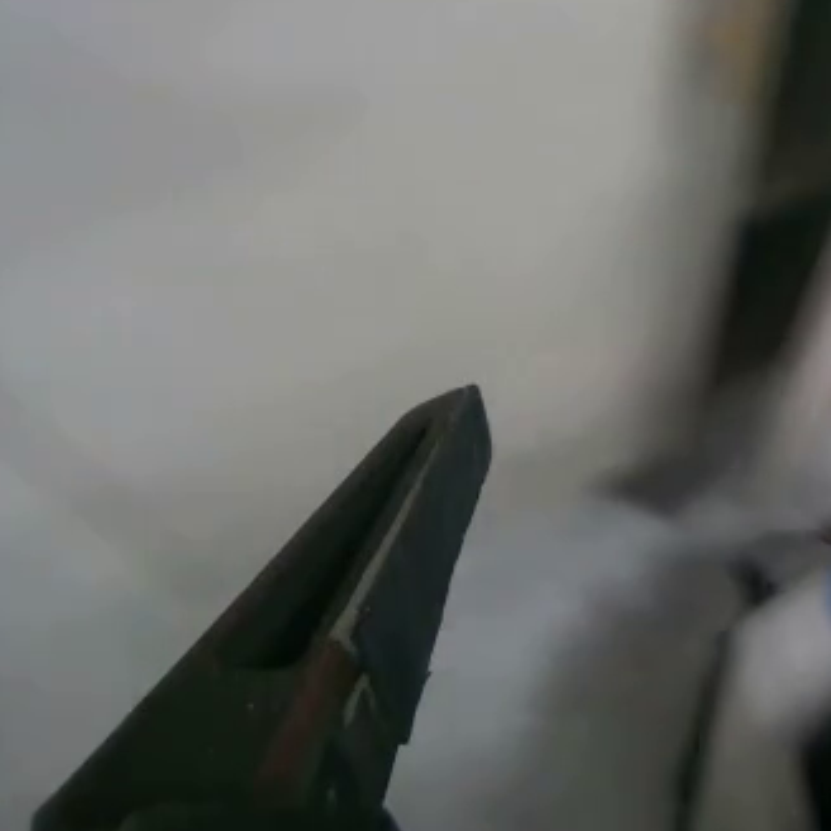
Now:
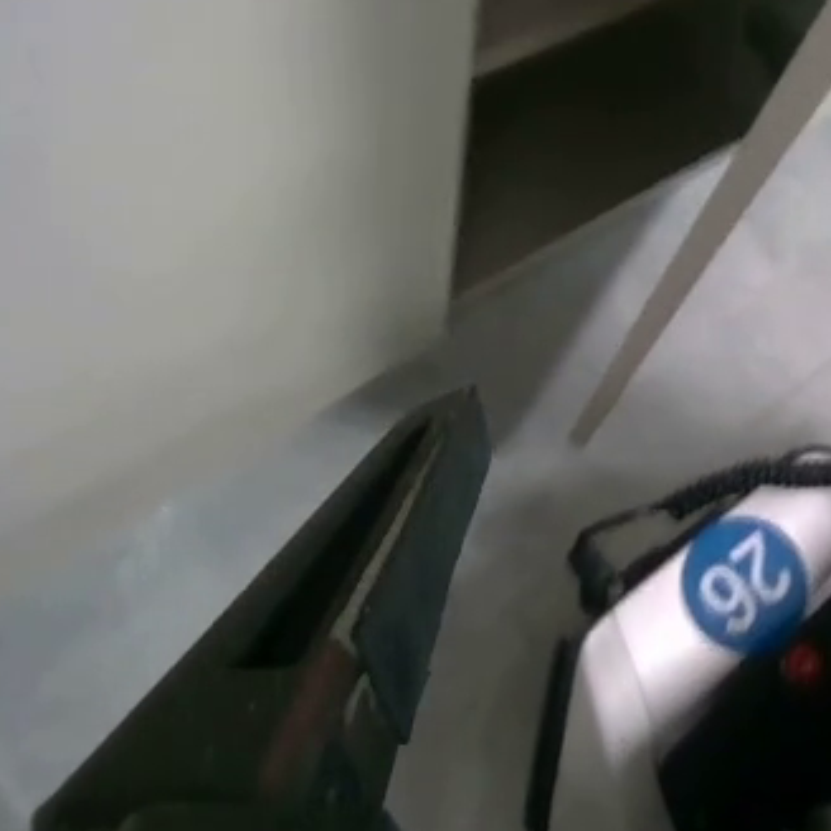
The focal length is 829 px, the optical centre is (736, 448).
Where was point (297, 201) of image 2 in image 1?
[598, 282]
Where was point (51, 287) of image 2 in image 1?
[446, 320]
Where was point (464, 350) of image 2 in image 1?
[688, 450]
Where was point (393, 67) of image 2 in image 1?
[677, 188]
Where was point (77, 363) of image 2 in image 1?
[441, 384]
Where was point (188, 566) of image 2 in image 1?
[454, 598]
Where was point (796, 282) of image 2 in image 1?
out of view
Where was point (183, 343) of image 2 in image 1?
[503, 384]
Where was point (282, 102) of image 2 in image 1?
[605, 206]
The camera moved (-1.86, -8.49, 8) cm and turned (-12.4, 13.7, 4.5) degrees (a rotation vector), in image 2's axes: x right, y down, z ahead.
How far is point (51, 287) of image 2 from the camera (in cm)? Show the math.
In image 1: (446, 320)
Lens distortion: too large to triangulate
Depth by eye ≈ 29.7 cm
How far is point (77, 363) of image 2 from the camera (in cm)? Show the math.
In image 1: (441, 384)
Lens distortion: too large to triangulate
Depth by eye ≈ 34.5 cm
